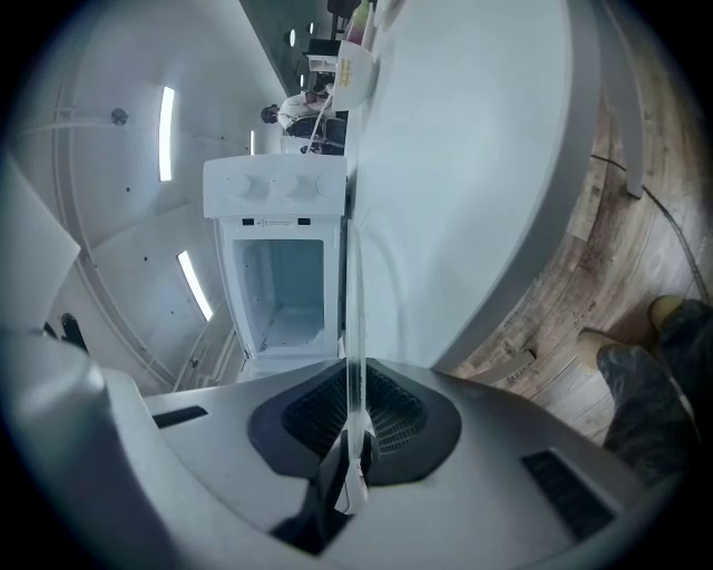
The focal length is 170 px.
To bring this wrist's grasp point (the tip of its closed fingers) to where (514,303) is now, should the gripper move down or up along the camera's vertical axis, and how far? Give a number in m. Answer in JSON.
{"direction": "up", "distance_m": 0.044}

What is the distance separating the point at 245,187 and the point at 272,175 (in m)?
0.046

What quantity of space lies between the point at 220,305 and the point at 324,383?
4497mm

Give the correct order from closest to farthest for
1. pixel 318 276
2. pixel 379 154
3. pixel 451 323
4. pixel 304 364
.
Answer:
pixel 451 323 < pixel 379 154 < pixel 304 364 < pixel 318 276

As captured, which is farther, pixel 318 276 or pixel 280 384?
pixel 318 276

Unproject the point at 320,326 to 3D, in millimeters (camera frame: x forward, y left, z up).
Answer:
(518, 126, -149)

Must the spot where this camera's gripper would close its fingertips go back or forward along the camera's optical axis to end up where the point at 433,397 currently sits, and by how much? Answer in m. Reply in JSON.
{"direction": "back", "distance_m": 0.046}

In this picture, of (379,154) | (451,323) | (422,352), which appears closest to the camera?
(451,323)

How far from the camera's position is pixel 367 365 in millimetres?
97

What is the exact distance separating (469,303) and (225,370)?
4.100 meters

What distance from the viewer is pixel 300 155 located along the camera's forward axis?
0.213 metres

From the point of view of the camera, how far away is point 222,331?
3049mm

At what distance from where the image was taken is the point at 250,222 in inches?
10.34

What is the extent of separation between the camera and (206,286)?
307.5 centimetres

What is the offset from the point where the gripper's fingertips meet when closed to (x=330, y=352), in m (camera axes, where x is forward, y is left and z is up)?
(0.297, 0.068, -0.130)

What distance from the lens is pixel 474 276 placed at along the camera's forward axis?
0.169 feet

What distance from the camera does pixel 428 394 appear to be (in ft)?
0.206

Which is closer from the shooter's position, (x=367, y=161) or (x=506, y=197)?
(x=506, y=197)

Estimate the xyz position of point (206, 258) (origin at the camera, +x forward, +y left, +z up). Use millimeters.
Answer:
(3089, 3532, 485)

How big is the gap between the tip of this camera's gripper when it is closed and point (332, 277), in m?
0.240

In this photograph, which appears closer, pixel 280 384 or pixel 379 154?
pixel 280 384

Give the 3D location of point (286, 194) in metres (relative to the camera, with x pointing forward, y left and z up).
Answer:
(0.231, 0.112, 0.131)

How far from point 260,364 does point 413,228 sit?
1.424 feet

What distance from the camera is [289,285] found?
1.893ft

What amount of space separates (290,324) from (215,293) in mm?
4375

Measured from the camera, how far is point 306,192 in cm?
23.6

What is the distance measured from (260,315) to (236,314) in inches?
4.74
